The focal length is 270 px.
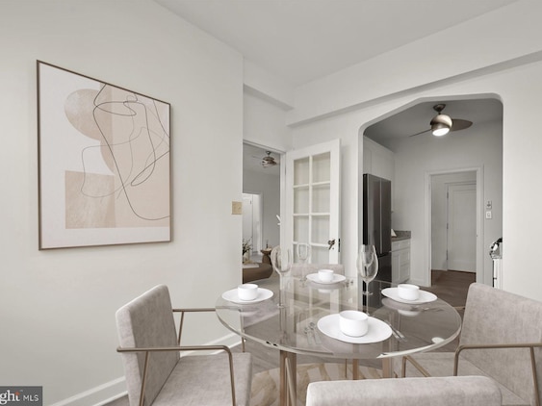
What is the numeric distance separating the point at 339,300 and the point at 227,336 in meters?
1.57

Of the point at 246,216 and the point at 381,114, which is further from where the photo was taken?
the point at 246,216

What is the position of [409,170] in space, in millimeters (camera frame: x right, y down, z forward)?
(2620, -607, 5043)

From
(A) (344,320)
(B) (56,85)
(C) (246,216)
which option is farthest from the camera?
(C) (246,216)

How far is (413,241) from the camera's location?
492 centimetres

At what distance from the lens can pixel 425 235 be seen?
4782 millimetres

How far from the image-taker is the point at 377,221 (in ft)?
12.1

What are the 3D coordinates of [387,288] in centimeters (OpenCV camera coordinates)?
(75, 54, 171)

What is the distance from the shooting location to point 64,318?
1727 millimetres

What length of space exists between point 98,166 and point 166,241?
0.71 meters

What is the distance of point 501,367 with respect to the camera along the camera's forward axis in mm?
1185

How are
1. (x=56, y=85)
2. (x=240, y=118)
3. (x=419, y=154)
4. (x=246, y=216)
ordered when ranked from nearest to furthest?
(x=56, y=85), (x=240, y=118), (x=419, y=154), (x=246, y=216)

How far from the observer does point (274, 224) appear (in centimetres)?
907

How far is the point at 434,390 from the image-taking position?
55 cm

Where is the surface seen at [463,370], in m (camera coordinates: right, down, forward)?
(0.93, 0.81, 1.28)

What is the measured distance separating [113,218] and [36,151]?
558 mm

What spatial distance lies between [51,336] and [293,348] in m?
1.55

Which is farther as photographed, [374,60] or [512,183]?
[374,60]

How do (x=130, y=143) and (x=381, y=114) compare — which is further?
(x=381, y=114)

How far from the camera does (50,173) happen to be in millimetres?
1675

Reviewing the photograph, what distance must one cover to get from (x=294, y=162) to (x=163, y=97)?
1.79 meters

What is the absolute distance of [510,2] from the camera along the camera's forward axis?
2.01m

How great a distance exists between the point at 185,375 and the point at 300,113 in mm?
3024
